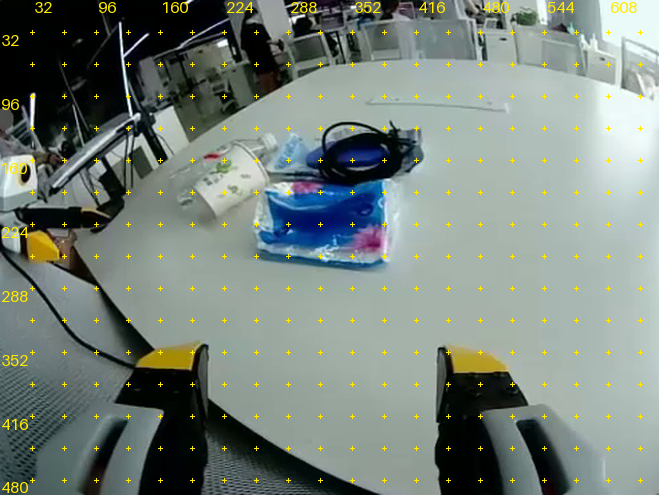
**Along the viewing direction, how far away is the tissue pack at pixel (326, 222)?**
26.8cm

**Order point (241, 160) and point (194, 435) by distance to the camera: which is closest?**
Point (194, 435)

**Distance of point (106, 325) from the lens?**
25.1cm

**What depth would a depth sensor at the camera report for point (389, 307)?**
20.5cm

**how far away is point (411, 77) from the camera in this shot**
67.3cm

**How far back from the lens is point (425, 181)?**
30.6cm

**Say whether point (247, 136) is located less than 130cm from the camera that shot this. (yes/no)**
Yes

